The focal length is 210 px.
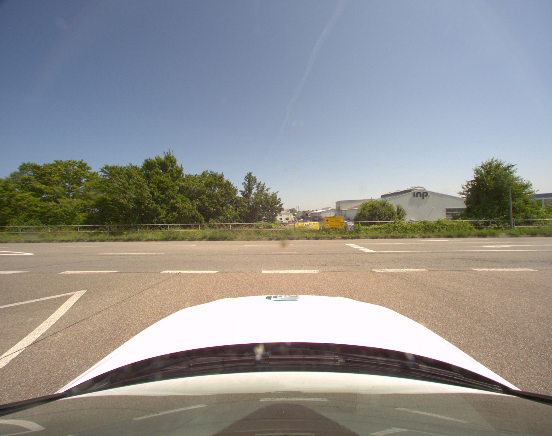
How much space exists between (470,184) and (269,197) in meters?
21.6

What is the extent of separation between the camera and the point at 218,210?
79.8ft

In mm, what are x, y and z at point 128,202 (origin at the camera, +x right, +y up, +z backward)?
(-14201, 1350, -19421)

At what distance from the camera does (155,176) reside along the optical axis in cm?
2178

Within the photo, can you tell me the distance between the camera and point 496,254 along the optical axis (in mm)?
8033

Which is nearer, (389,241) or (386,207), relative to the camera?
(389,241)

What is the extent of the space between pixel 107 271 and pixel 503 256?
44.1 ft

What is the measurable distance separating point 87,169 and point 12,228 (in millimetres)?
9074

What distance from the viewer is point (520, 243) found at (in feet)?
37.4

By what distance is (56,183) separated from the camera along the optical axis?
2414 centimetres

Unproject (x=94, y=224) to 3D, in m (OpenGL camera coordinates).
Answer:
(-19.19, -0.82, -21.35)

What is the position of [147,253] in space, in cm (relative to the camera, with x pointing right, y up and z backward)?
(-624, -170, -976)

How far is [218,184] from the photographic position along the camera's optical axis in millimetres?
22733

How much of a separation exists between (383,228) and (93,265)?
20222 millimetres

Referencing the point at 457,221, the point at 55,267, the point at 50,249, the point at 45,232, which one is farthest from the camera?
the point at 45,232

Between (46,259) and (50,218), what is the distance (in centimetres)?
2145

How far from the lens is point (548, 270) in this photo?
18.1ft

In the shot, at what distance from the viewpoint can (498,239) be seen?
46.4 ft

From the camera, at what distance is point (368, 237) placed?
52.5 feet

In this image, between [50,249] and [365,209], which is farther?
[365,209]

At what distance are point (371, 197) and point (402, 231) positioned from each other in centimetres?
4483

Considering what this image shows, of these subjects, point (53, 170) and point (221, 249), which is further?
point (53, 170)

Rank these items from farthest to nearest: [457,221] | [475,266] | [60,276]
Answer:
[457,221]
[475,266]
[60,276]
